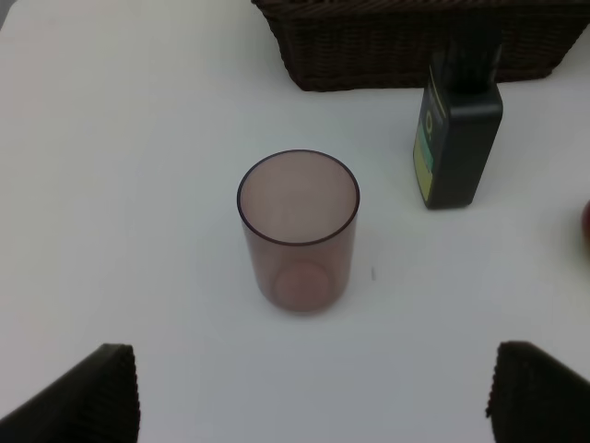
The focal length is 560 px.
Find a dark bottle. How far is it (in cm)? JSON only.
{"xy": [462, 110], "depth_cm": 35.6}
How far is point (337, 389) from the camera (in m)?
0.358
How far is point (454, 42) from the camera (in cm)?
34.3
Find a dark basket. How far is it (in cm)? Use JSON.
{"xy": [338, 45], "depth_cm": 47.4}
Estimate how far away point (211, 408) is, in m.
0.350
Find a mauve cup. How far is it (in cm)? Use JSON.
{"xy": [298, 196], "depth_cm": 36.2}
